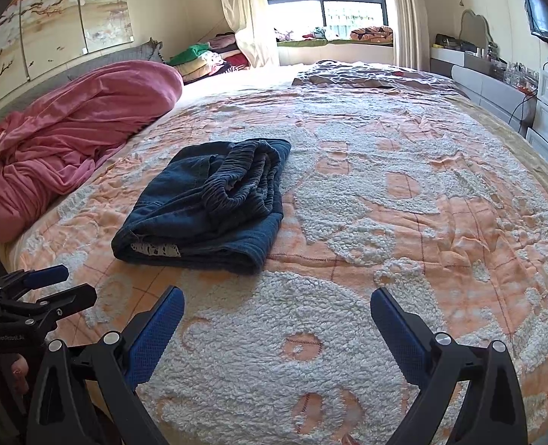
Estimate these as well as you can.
> Guess how far pixel (414, 211) is from the lens.
Approx. 219 millimeters.
> Of the two, pixel (176, 388) and pixel (348, 74), which is closest to the camera?
Pixel (176, 388).
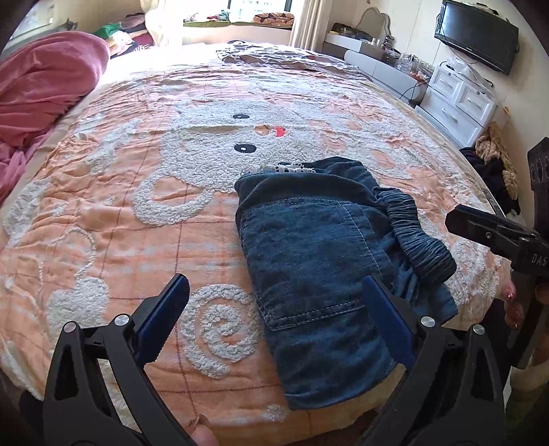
> Guess how far pixel (252, 163) is from the lens.
Approx. 268 millimeters.
> Of the two, pixel (239, 43) and pixel (309, 340), which is closest to the camera?
Pixel (309, 340).
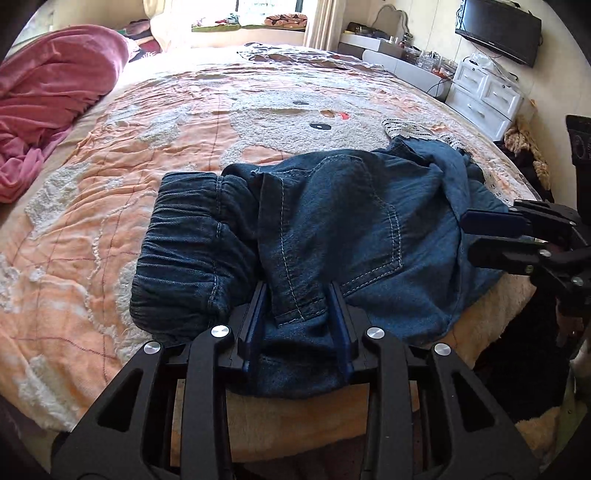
> Guess how far pixel (470, 258) is from the lens.
Approx. 93 millimeters.
> Of the two, pixel (159, 82) and pixel (232, 52), which is closest to the camera?
Pixel (159, 82).
